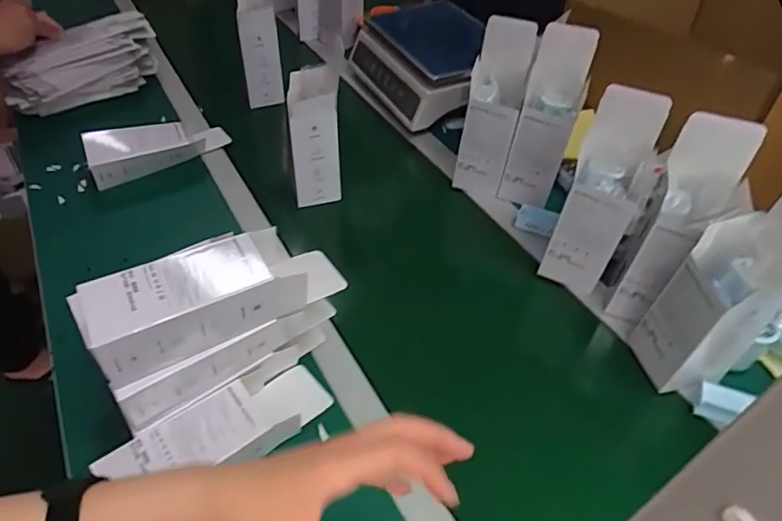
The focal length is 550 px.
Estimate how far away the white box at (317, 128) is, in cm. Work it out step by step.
Opposite edges: (310, 66), (314, 205)
True span ~ 20.9 cm
Span in pixels = sqrt((314 - 310)**2 + (205 - 66)**2) = 139 px
Depth = focal length * true span / span in pixels = 550 * 20.9 / 139 = 82.7 cm
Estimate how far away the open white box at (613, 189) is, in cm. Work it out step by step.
Opposite edges: (643, 90), (575, 292)
True span ~ 25.7 cm
Span in pixels = sqrt((643 - 575)**2 + (292 - 90)**2) = 213 px
Depth = focal length * true span / span in pixels = 550 * 25.7 / 213 = 66.4 cm
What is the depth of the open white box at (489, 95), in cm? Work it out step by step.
Opposite edges: (514, 18), (471, 194)
True span ~ 26.4 cm
Span in pixels = sqrt((514 - 471)**2 + (194 - 18)**2) = 181 px
Depth = focal length * true span / span in pixels = 550 * 26.4 / 181 = 80.2 cm
